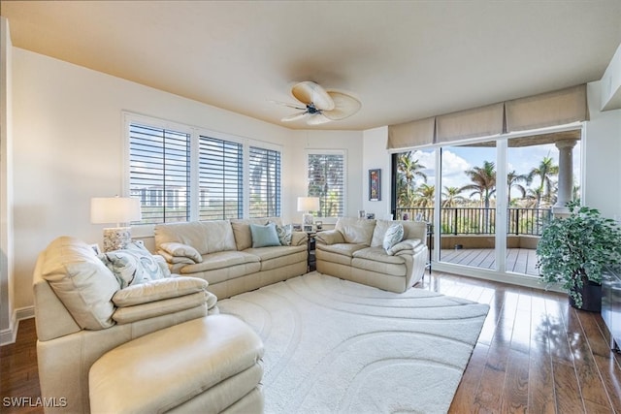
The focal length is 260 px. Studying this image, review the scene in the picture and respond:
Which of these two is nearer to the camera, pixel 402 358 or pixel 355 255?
pixel 402 358

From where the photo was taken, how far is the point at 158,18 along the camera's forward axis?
2002mm

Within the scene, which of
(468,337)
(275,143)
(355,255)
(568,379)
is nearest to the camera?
(568,379)

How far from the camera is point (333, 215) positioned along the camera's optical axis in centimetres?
539

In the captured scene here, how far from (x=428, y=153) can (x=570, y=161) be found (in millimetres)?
1846

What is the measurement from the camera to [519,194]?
388cm

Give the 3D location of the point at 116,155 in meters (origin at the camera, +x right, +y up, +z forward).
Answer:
(-2.32, 0.62, 3.13)

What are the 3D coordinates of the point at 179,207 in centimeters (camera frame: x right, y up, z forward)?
(-185, 0, 371)

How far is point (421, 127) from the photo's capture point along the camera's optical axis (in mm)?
4582

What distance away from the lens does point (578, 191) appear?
11.0 feet

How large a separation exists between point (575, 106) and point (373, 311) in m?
3.55

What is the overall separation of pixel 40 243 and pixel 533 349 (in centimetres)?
462

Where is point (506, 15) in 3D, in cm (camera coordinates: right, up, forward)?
(148, 145, 196)

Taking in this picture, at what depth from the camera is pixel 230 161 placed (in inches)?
171

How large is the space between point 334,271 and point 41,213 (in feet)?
11.3

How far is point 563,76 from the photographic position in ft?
9.73

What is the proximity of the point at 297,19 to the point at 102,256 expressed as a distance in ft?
7.06

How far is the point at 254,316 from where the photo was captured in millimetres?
2602

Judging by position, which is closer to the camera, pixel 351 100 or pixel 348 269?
pixel 351 100

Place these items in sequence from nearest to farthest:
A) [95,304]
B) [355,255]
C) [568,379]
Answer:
[95,304] → [568,379] → [355,255]

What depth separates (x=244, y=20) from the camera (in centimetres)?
203

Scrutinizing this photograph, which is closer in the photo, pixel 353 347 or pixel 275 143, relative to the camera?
pixel 353 347

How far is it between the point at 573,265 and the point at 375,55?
10.1 ft
